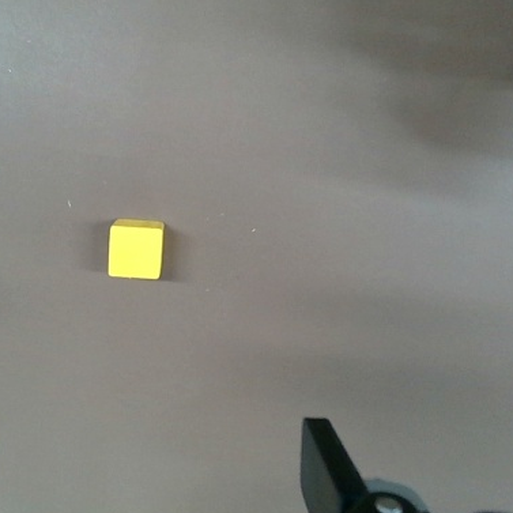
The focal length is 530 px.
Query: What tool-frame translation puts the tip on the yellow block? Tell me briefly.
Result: 3.6 centimetres to the left, 1.9 centimetres up and 34.1 centimetres forward, relative to the hand.
